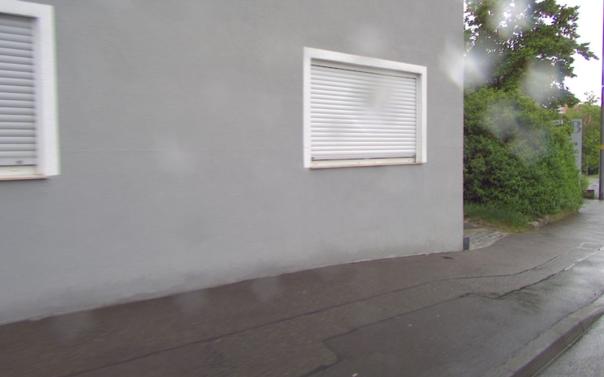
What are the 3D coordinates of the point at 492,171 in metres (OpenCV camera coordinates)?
(4.72, -0.41, 10.69)

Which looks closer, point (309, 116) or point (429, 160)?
point (309, 116)

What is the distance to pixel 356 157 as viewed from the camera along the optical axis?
5617 mm

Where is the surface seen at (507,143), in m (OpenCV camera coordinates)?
(5.17, -1.09, 10.84)

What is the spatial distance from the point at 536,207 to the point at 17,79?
34.3 ft

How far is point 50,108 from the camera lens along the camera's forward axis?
346cm

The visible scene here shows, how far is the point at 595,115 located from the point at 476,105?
83.5m

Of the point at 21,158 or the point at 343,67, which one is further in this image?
the point at 343,67

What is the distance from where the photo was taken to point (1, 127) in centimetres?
327

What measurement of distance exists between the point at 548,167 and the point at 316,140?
7827 millimetres

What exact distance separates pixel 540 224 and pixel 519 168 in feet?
4.51

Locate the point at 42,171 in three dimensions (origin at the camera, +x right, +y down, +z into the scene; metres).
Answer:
(-2.13, -0.14, 3.47)

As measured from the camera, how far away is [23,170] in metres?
3.43

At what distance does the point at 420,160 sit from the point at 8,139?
5.00 metres

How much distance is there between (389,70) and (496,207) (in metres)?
5.61

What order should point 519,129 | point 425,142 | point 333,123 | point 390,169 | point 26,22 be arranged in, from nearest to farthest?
point 26,22, point 333,123, point 390,169, point 425,142, point 519,129

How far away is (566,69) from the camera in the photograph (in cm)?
1878

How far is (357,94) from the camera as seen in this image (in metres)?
5.58

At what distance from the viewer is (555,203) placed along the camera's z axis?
414 inches

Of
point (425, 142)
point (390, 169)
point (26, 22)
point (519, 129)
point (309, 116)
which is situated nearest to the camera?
point (26, 22)

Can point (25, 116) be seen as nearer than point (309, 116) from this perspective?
Yes

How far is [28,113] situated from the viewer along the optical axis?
339 cm

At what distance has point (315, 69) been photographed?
5131 mm
